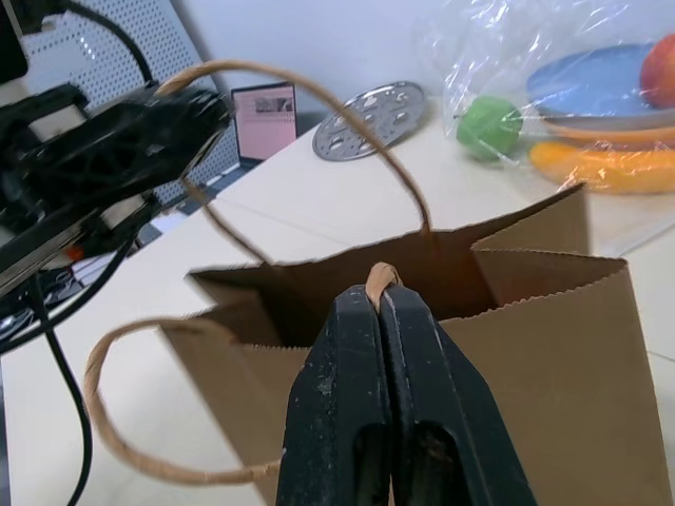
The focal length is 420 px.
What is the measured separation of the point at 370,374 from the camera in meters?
0.065

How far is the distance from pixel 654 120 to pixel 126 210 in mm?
413

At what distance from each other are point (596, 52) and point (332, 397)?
1.808 ft

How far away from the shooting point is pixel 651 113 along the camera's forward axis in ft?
1.141

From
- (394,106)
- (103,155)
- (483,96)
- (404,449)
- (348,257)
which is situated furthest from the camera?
(394,106)

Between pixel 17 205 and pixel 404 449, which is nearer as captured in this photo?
pixel 404 449

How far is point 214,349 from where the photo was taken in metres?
0.157

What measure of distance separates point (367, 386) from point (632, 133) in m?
0.403

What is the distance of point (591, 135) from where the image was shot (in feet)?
1.230

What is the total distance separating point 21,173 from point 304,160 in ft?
1.963

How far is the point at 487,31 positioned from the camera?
1.713ft

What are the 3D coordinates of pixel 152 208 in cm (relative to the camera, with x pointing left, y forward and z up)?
(7.1, 16.3, 1.8)

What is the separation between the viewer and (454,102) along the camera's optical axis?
496 mm

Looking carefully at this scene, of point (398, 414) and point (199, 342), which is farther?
point (199, 342)

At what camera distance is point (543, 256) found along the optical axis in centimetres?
13.2

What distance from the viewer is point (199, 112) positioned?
0.120 metres

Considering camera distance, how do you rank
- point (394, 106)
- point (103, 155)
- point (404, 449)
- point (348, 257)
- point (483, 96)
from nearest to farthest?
point (404, 449) → point (103, 155) → point (348, 257) → point (483, 96) → point (394, 106)

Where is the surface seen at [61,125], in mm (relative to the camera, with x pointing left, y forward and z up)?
(98, 150, 46)

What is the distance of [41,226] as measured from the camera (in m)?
0.134

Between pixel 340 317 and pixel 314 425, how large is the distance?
23 millimetres

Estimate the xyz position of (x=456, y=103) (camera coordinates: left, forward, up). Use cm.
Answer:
(-14.9, 49.4, 17.8)

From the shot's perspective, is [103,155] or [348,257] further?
[348,257]
